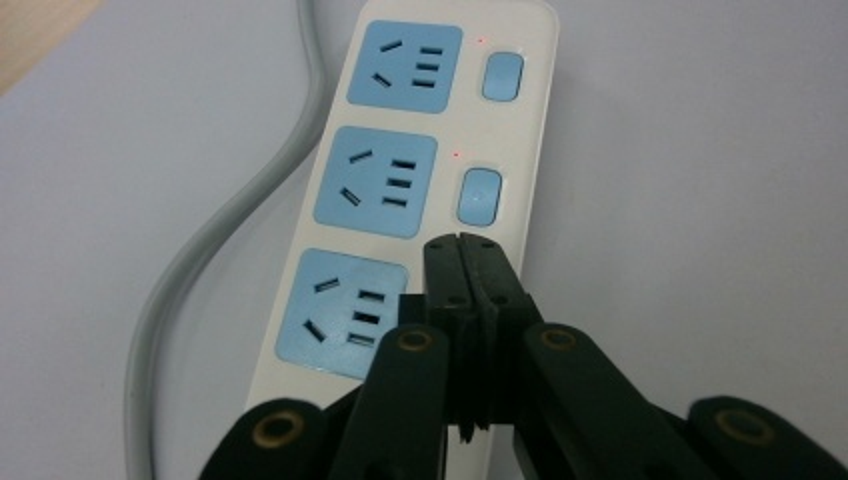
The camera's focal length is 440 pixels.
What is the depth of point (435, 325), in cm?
7.7
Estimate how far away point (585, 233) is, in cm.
15.5
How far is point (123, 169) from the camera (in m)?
0.189
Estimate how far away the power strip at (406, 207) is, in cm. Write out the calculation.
Real size ~ 7.1 cm
Edges: (310, 180), (525, 241)
Size in the image = sqrt((525 - 310)**2 + (241 - 180)**2) = 223 px
Depth = focal length * real size / size in the image = 440 * 7.1 / 223 = 14.0 cm
